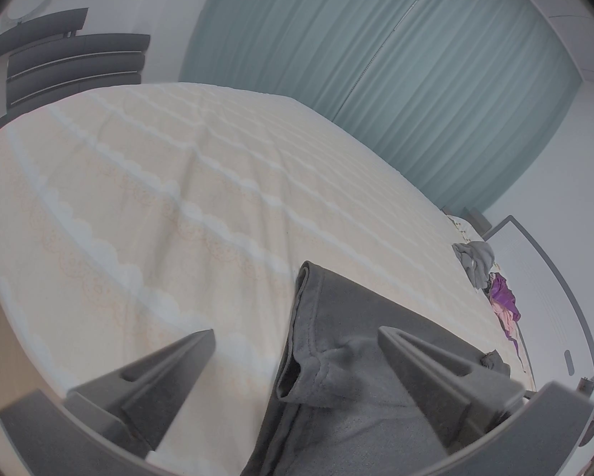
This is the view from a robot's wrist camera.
<question>Range to point (370, 162)?
1) 1.6 feet
2) 2.5 feet</question>
<answer>2) 2.5 feet</answer>
<question>Point (390, 112) and point (430, 191): which is further from the camera?
1) point (390, 112)
2) point (430, 191)</question>
<answer>2) point (430, 191)</answer>
<question>From where this photo was taken, how far away is point (424, 173)?
1) 4.6 feet
2) 1.0 feet
3) 2.2 feet</question>
<answer>1) 4.6 feet</answer>
<question>Point (177, 164) closer than 0.2 feet to the lens?
1) No
2) Yes</question>
<answer>1) No</answer>
<question>please estimate depth for point (383, 112)
1) 4.0 feet
2) 7.1 feet</question>
<answer>1) 4.0 feet</answer>
<question>How far away from the viewer does point (378, 167) sit?
1) 1.3 feet
2) 2.5 feet</question>
<answer>2) 2.5 feet</answer>
<question>Say how far point (370, 162) is from point (390, 112).
1) 5.7 feet
2) 1.5 feet
3) 3.0 feet
4) 0.8 feet</question>
<answer>3) 3.0 feet</answer>
